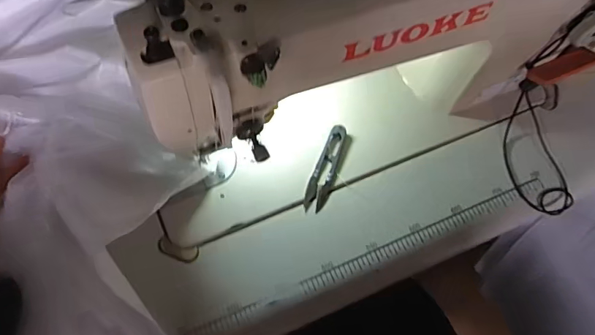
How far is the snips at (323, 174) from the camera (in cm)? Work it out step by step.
Opposite edges: (344, 126), (305, 212)
Actual span ≈ 10.2 cm
Apparent span = sqrt((344 - 305)^2 + (212 - 126)^2) = 94 px
Focal length ≈ 450 px
Depth = focal length * actual span / apparent span = 450 * 10.2 / 94 = 48.8 cm
